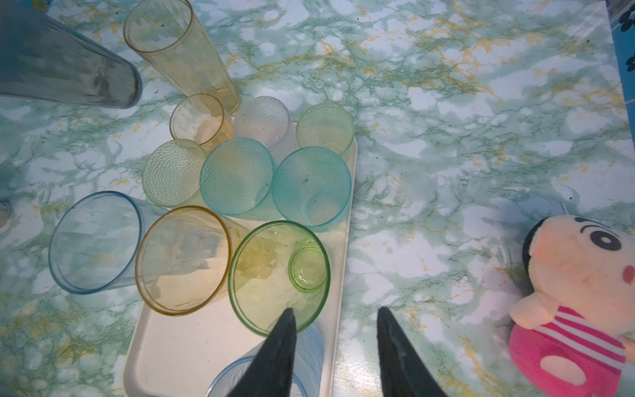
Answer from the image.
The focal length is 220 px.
> Which edge of the tall amber translucent tumbler located at x=164, y=30, right or left as the camera sees it, should a person grab to hold it at the end nearest the gripper?
Options: left | right
right
> Scanning this photo from bottom to top, which do you reach first, the pale blue tumbler located at x=239, y=167 or the plush?
Options: the pale blue tumbler | the plush
the plush
> A curtain drawn across the picture starting from the left side would cover which first, the pale blue tumbler located at x=239, y=167 or the plush?
Options: the pale blue tumbler | the plush
the pale blue tumbler
> Suppose a sheet of paper hides the photo's right half. Would most of the plush be hidden?
Options: no | yes
yes
> Putting the pale blue tumbler located at x=239, y=167 into the spot the cup currently occupies means moving it which way in the image, right or left?
Options: right | left
left
